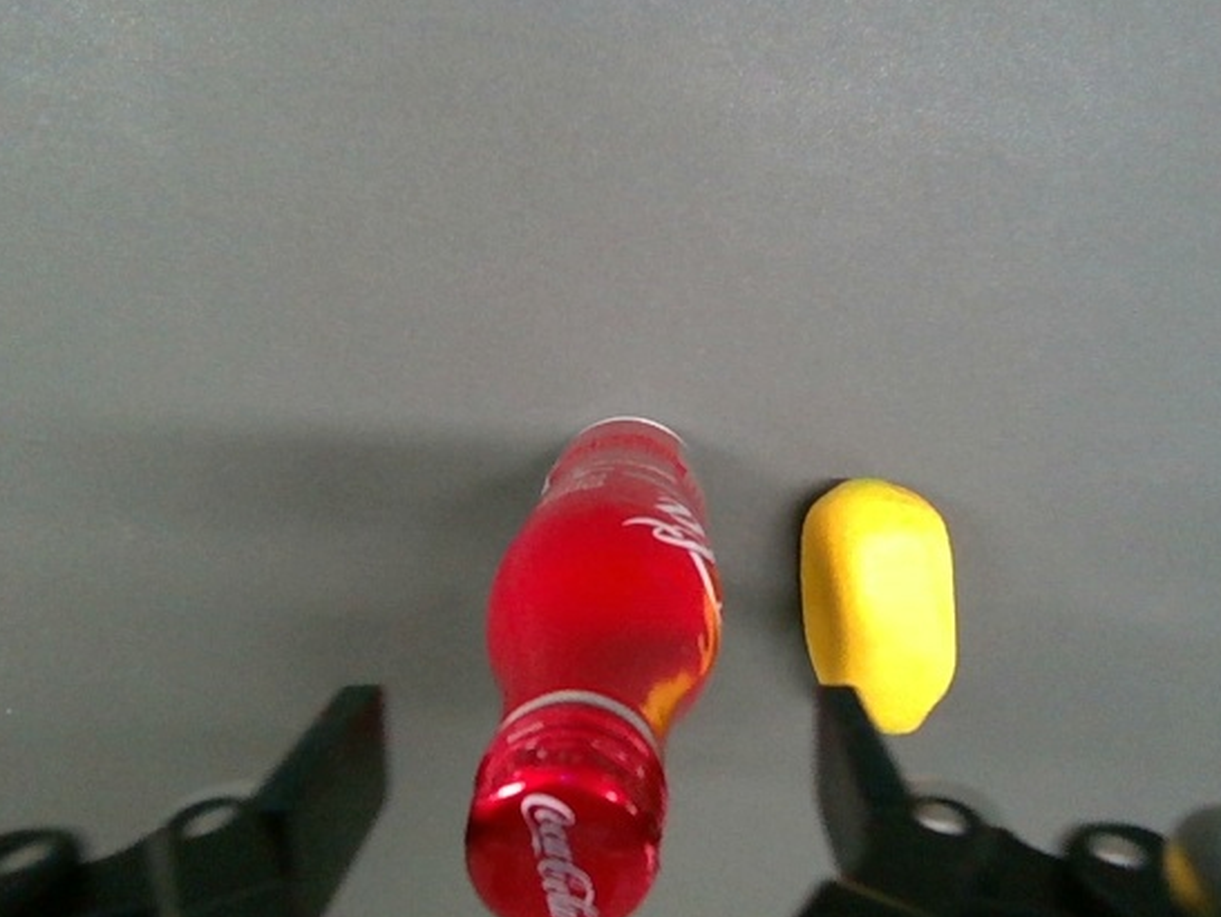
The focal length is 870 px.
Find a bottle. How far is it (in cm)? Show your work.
Pixel: (604, 604)
Edges: (494, 667), (698, 688)
Size in the image = √((698 - 494)² + (688 - 667)²) = 205 px
Physical size ≈ 3.7 cm
Distance from the camera = focal length × physical size / size in the image = 870 × 3.7 / 205 = 15.7 cm
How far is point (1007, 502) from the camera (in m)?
0.294
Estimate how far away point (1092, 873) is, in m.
0.089
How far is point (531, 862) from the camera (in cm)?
11.2
